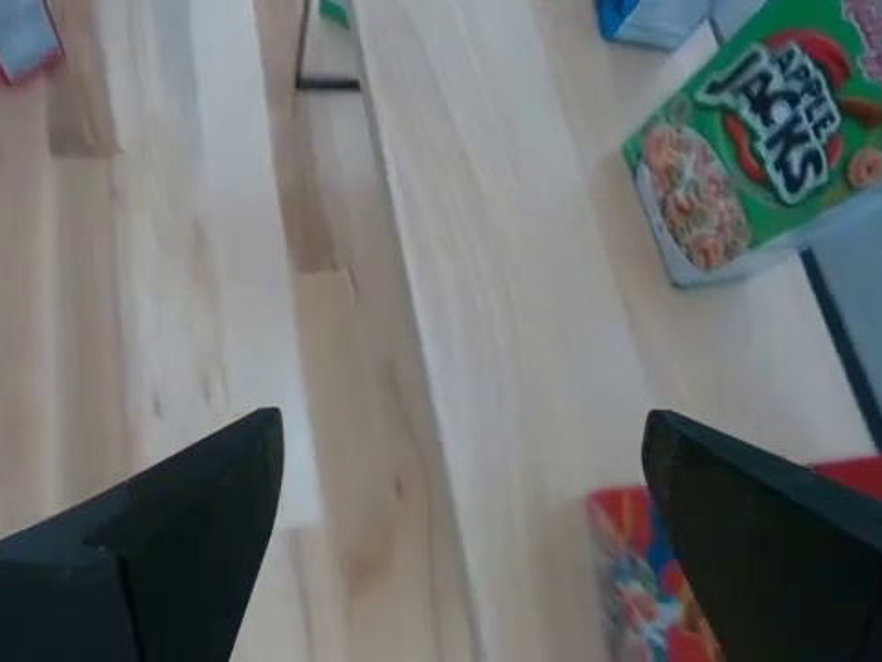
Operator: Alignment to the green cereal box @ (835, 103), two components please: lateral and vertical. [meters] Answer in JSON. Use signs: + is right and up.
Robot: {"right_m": 0.121, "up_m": 0.059}
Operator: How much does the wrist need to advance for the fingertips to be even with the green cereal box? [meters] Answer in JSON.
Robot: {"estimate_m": 0.101}
